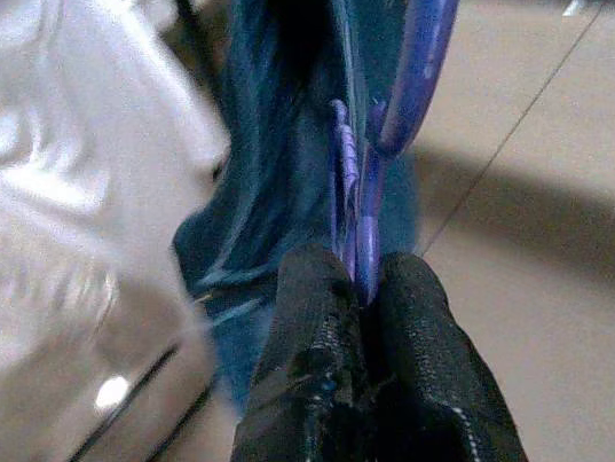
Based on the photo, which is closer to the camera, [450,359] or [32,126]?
[450,359]

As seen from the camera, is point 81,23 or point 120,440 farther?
point 120,440

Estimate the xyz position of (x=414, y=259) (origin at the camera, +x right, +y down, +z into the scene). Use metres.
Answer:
(0.019, 0.005, 0.083)

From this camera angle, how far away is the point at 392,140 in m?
0.064

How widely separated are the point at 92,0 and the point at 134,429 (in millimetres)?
720

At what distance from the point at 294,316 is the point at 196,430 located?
2.799 feet

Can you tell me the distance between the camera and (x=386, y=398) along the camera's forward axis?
0.064m

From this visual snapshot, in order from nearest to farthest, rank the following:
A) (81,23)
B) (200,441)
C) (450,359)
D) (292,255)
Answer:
(450,359) → (292,255) → (81,23) → (200,441)

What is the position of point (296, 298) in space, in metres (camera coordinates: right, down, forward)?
(-0.002, 0.010, 0.071)

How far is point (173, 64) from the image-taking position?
52.8cm

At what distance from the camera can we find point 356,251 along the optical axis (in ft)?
0.269

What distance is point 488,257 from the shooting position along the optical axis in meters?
0.878

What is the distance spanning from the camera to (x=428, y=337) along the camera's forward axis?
0.064m

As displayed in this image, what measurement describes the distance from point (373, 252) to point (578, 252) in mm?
914

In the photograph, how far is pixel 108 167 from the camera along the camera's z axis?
0.600 metres

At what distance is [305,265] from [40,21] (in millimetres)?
528

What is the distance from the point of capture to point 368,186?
77 mm
